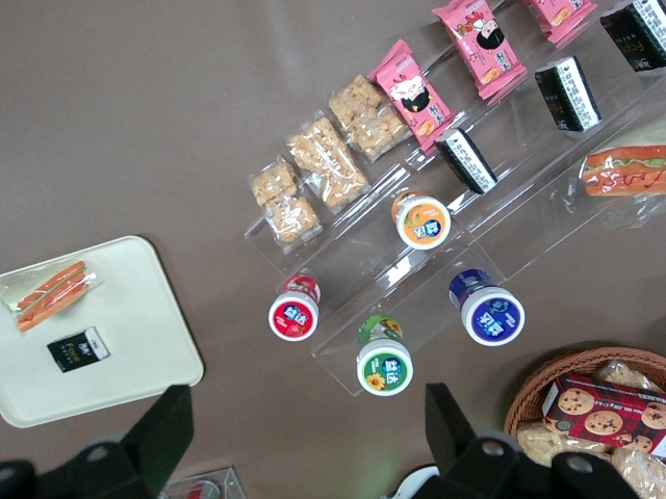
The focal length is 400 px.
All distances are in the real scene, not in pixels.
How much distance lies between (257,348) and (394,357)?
1.071ft

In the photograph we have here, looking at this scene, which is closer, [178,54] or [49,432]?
[178,54]

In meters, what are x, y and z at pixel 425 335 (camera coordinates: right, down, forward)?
(0.104, 0.101, 0.476)

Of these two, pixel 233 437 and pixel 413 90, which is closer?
pixel 413 90

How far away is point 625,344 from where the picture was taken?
618 mm

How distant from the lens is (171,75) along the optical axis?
1.808 ft

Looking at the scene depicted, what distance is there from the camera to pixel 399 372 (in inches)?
15.43

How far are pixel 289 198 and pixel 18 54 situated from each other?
43.1 cm

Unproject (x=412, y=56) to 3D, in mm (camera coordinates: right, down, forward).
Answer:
(90, -233, 479)

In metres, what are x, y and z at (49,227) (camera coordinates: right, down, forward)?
(-0.446, -0.036, 0.615)

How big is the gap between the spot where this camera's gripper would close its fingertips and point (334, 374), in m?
0.348

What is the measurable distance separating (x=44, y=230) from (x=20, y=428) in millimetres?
377

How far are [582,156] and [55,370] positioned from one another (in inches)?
32.89

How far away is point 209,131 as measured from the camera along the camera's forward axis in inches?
22.36

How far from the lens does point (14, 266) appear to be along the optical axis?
24.94 inches

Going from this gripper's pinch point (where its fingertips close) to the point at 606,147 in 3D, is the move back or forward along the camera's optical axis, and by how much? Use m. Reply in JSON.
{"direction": "forward", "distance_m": 0.235}

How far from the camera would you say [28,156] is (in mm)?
589

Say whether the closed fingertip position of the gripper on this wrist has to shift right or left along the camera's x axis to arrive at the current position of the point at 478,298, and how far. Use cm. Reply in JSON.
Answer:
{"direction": "right", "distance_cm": 14.1}

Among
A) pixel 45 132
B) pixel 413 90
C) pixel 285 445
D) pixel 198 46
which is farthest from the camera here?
pixel 285 445

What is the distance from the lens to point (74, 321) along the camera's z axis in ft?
2.133

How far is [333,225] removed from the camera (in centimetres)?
58.3

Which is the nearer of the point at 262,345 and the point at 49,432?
the point at 262,345

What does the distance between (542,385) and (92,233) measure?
2.346ft

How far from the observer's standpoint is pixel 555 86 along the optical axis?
416mm

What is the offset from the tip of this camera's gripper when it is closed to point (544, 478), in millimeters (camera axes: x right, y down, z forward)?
(58, 0, -63)

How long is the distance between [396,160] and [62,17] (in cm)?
49.4

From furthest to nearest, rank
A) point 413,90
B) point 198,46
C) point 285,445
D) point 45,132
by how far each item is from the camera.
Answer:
point 285,445 > point 45,132 > point 198,46 > point 413,90
